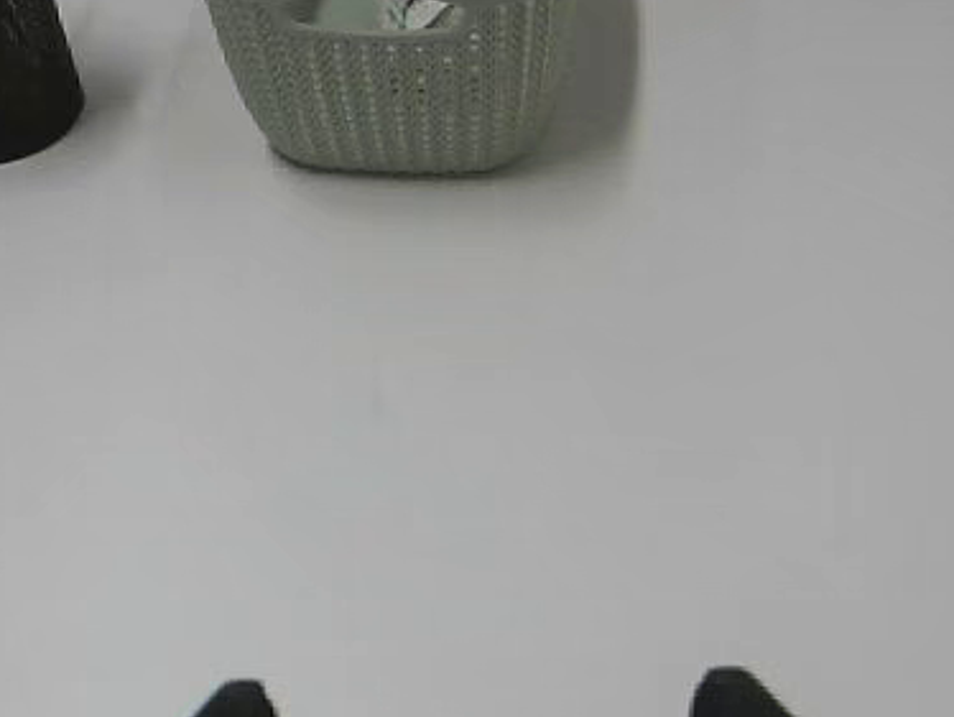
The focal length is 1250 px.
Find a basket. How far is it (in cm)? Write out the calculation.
Position in the image: (345, 93)
Endpoints: (228, 59), (565, 59)
Size in the image = 565 - 228 = 337 px
Actual size ≈ 13.2 cm
Depth = focal length × actual size / size in the image = 1250 × 13.2 / 337 = 49.0 cm
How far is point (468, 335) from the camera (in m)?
0.468
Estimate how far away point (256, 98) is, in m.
0.506
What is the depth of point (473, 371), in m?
0.457
